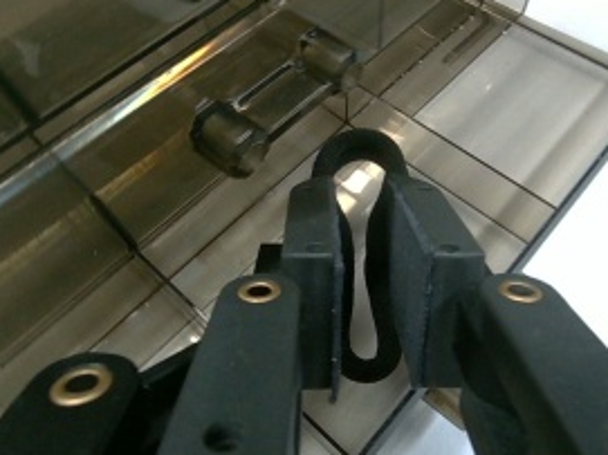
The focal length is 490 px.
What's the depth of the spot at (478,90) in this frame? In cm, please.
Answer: 16 centimetres
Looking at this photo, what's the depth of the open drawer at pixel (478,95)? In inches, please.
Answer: 6 inches
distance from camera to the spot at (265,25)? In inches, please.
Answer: 3 inches
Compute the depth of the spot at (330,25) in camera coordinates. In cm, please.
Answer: 10 centimetres
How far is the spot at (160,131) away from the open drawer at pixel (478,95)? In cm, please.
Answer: 11 centimetres
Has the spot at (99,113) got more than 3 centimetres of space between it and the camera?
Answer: yes
